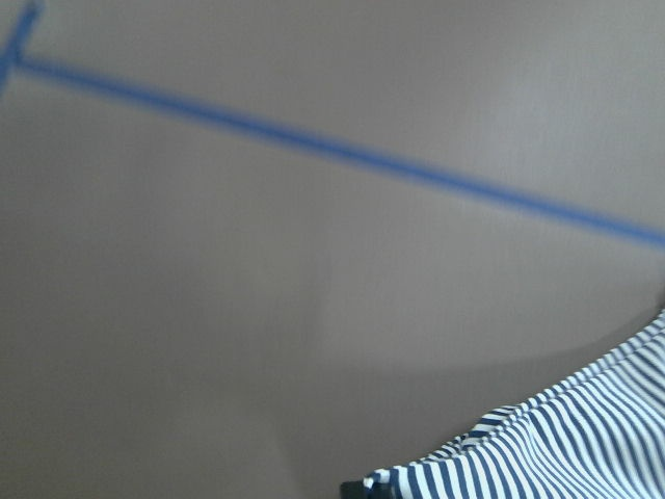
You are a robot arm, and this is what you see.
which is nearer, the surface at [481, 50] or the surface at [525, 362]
surface at [525, 362]

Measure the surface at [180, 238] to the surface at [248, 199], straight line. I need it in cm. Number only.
4.5

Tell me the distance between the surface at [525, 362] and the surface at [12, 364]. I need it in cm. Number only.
26.9

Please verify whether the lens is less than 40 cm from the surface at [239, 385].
yep

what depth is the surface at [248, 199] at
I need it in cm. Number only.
28.5

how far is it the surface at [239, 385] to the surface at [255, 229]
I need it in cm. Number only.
8.7

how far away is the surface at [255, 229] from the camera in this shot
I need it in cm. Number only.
27.8

